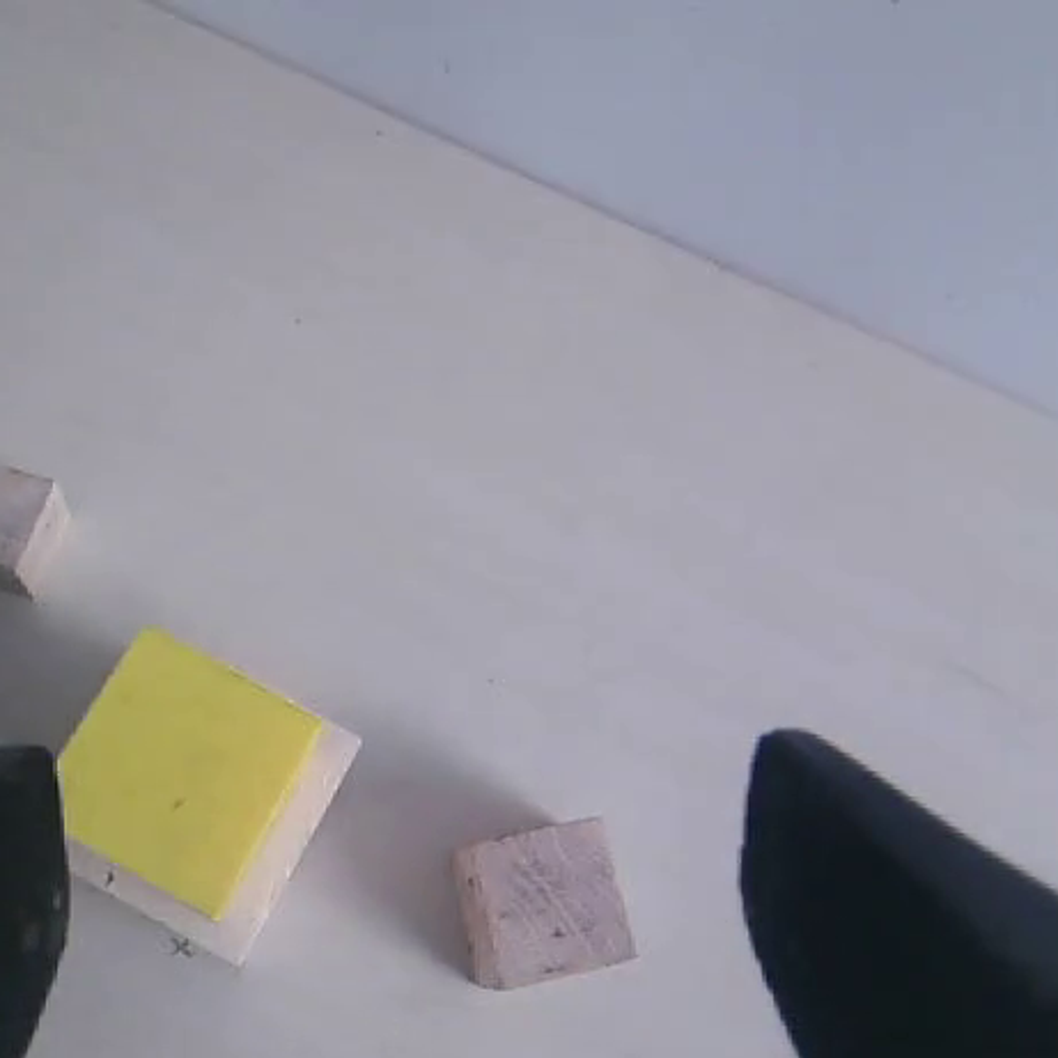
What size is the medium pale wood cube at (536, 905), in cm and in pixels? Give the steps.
Actual size: about 5.7 cm
Opposite edges: (465, 922), (615, 888)
Size in the image = sqrt((615 - 465)^2 + (922 - 888)^2) = 154 px
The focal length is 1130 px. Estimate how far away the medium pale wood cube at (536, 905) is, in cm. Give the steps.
Depth = focal length * actual size / size in the image = 1130 * 5.7 / 154 = 41.8 cm
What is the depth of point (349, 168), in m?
0.553
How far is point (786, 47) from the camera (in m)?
0.438
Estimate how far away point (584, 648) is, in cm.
48.2
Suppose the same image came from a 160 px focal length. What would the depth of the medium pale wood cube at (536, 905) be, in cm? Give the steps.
Depth = focal length * actual size / size in the image = 160 * 5.7 / 154 = 5.9 cm
